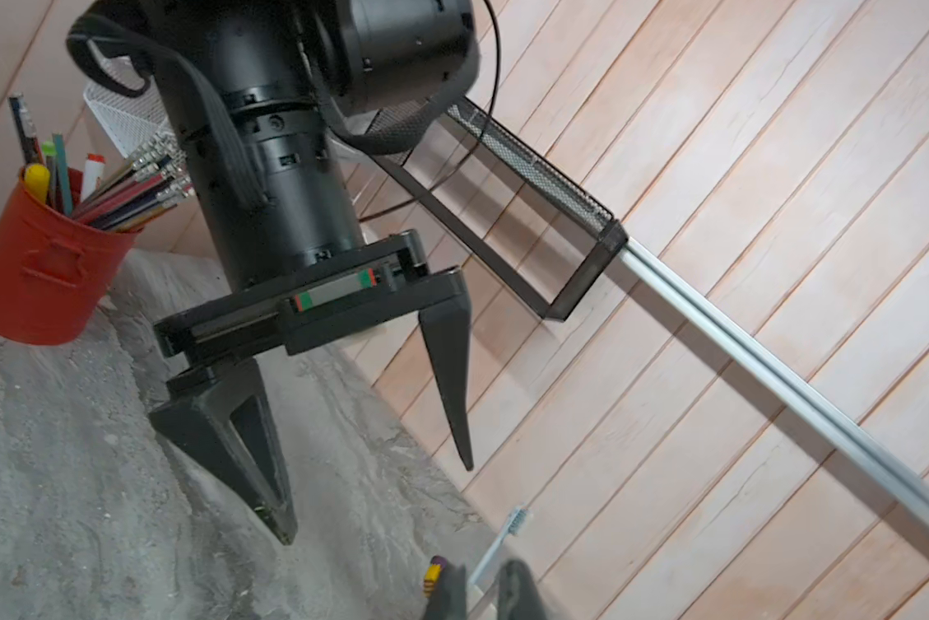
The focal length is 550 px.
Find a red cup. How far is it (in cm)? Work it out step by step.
Pixel: (50, 262)
Opposite edges: (11, 339), (71, 219)
Size in pixels = sqrt((71 - 11)^2 + (339 - 219)^2) = 134 px
Real size: about 11.5 cm
Distance = focal length * real size / size in pixels = 550 * 11.5 / 134 = 47.2 cm
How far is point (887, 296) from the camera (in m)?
0.631
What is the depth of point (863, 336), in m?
0.636
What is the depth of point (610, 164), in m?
0.774
